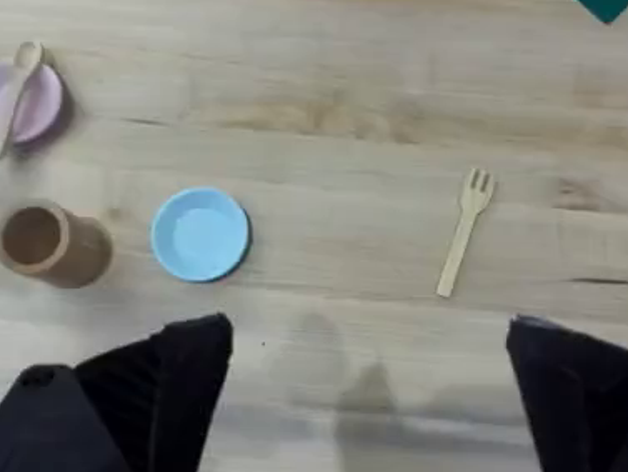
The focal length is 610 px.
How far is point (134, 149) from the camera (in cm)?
51.9
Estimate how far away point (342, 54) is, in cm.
53.1
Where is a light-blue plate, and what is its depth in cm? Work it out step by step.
Location: (199, 230)
Endpoints: (166, 268), (233, 201)
Apparent size = sqrt((233 - 166)^2 + (268 - 201)^2) = 95 px
Real size ≈ 7.6 cm
Distance = focal length * real size / apparent size = 610 * 7.6 / 95 = 48.8 cm
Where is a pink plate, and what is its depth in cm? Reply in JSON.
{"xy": [44, 95], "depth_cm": 52.2}
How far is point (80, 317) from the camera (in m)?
0.494
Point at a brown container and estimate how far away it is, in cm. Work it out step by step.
Location: (54, 244)
Endpoints: (39, 280), (67, 210)
Apparent size = sqrt((67 - 39)^2 + (280 - 210)^2) = 75 px
Real size ≈ 5.5 cm
Distance = focal length * real size / apparent size = 610 * 5.5 / 75 = 44.7 cm
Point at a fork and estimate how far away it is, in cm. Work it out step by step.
Location: (480, 185)
Endpoints: (440, 295), (485, 170)
Apparent size = sqrt((485 - 440)^2 + (295 - 170)^2) = 133 px
Real size ≈ 11.3 cm
Distance = focal length * real size / apparent size = 610 * 11.3 / 133 = 51.8 cm
